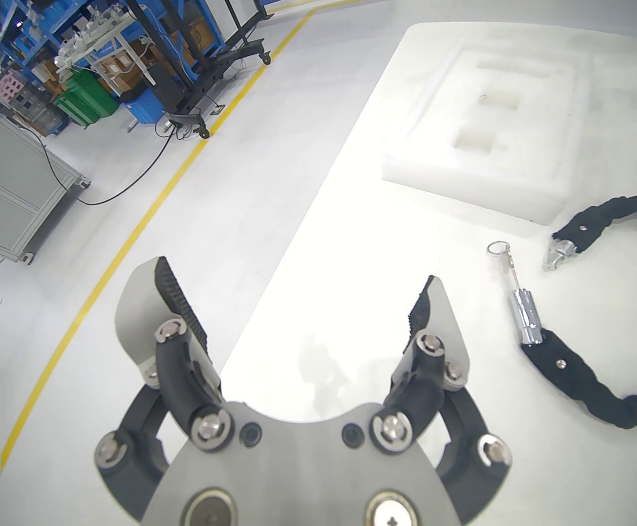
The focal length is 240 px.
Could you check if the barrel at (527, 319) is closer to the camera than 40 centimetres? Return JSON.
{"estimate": true}
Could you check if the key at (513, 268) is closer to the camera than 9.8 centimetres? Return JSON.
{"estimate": false}
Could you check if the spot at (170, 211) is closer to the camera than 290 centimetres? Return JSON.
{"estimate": true}
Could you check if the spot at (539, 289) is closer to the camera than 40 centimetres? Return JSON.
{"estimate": true}
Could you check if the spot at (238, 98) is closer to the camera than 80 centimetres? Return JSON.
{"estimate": false}
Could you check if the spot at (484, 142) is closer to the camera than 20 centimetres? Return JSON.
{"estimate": false}
